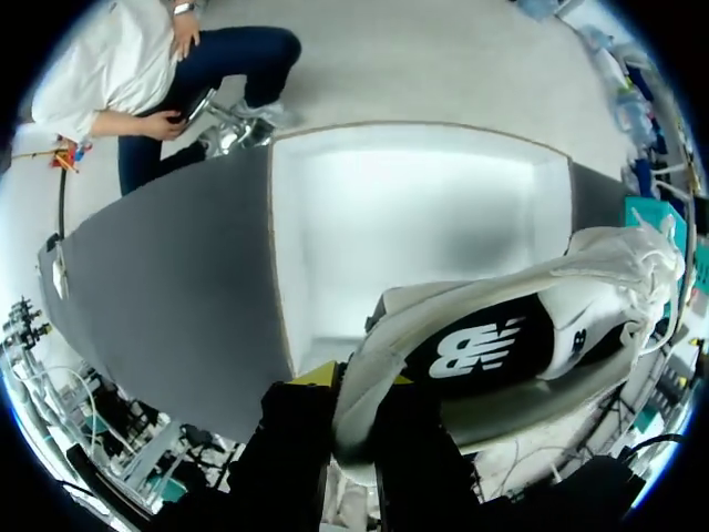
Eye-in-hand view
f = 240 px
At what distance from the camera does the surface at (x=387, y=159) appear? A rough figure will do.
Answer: around 29cm
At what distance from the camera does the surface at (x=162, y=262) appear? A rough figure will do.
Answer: around 36cm
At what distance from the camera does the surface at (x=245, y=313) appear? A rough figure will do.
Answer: around 37cm
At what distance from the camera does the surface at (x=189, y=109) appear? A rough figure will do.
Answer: around 47cm
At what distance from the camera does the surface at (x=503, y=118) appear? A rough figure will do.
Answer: around 85cm
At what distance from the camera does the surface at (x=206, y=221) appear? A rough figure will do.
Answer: around 33cm
